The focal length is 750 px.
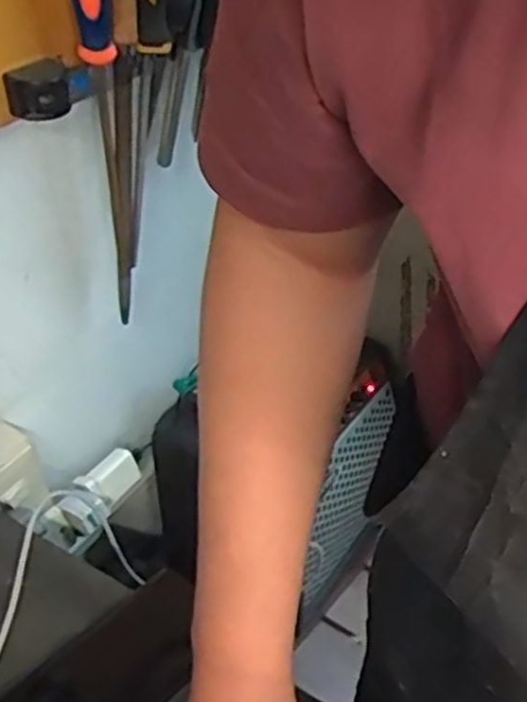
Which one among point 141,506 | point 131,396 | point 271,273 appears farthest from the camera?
point 141,506

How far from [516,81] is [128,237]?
1.709 ft

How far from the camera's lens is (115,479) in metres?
0.767

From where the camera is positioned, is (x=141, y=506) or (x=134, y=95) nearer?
(x=134, y=95)

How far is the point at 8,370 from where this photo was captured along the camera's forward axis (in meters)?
0.687

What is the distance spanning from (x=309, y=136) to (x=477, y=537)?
15.1cm

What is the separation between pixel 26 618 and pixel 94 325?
287 mm

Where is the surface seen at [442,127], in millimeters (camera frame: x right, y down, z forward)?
(51, -64, 209)

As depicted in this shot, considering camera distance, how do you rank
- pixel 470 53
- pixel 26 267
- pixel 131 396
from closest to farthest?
pixel 470 53, pixel 26 267, pixel 131 396

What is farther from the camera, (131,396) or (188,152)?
(131,396)

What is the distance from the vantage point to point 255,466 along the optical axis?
40.1cm

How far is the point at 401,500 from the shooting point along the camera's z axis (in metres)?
0.259

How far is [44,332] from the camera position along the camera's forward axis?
0.703m

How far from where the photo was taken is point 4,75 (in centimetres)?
52.8

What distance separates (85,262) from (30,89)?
198 mm

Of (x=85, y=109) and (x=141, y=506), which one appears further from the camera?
(x=141, y=506)

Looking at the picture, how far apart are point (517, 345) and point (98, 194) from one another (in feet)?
1.735

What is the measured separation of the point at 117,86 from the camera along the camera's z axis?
57.4 cm

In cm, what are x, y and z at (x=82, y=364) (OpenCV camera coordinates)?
(-17.3, 1.4, 75.5)

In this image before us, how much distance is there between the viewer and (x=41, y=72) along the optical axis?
0.540 metres

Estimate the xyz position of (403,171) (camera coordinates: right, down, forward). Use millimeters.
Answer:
(44, -56, 230)

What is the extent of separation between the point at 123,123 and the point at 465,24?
441mm

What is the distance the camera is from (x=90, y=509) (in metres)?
0.728
